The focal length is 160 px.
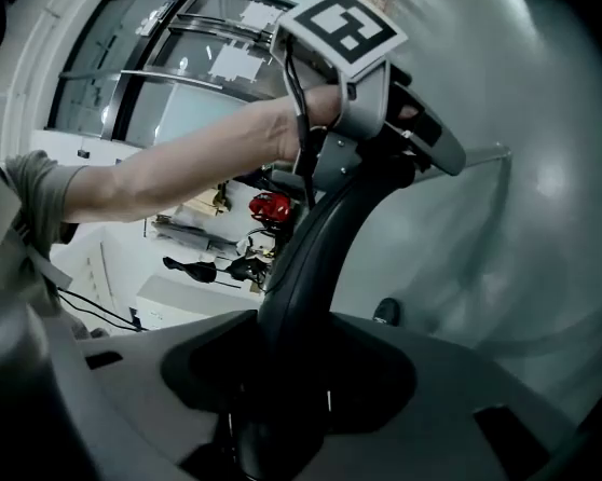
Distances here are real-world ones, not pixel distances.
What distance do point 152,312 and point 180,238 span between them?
126.8 centimetres

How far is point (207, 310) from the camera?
185.8 cm

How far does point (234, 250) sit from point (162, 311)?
1299mm

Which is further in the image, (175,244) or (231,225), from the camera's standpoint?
(231,225)

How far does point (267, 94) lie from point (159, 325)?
10.904 feet

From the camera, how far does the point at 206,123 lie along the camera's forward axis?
151.3cm

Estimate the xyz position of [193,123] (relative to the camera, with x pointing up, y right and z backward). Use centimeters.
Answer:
(141.1, -127.2, -146.2)

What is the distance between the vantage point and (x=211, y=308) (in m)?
1.906

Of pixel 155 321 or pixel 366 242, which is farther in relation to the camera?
pixel 155 321

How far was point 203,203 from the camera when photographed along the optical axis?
3.695 feet

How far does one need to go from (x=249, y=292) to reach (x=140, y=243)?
1.638m

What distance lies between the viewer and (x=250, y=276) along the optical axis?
1.708 metres

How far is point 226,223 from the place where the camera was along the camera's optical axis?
1.757 meters

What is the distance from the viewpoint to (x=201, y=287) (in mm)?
2048

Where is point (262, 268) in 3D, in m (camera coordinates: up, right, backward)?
(-0.304, -0.418, -1.748)

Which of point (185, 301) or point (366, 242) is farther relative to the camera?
point (185, 301)

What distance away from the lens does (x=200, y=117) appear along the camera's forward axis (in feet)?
4.767
